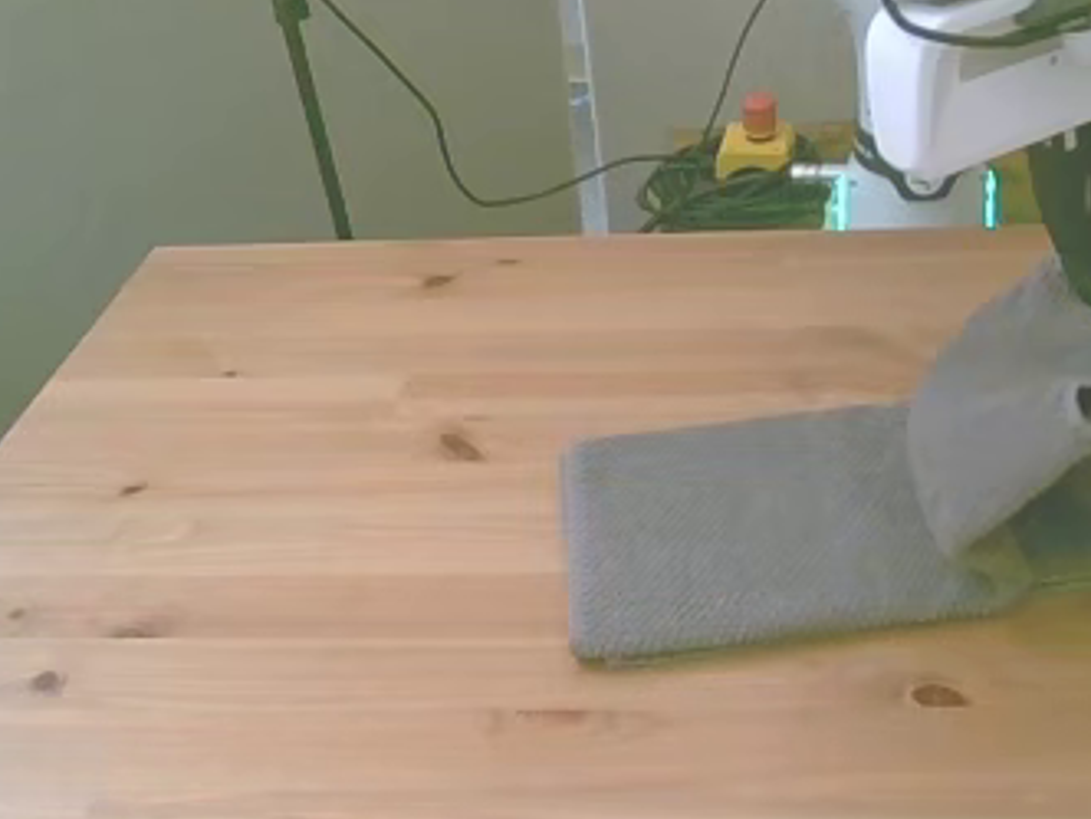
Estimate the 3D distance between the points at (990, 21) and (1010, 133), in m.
0.054
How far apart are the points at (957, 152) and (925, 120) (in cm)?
2.6
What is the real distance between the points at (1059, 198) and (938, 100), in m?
0.098
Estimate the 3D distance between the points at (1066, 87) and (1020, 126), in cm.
2.8
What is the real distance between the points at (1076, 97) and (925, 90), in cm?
8.4
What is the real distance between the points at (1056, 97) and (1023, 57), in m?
0.026
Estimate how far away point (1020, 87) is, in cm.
57.2
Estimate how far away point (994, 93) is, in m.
0.568
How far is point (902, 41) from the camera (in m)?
0.548
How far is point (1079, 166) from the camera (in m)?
0.608
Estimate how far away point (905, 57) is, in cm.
54.6
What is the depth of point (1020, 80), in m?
0.571
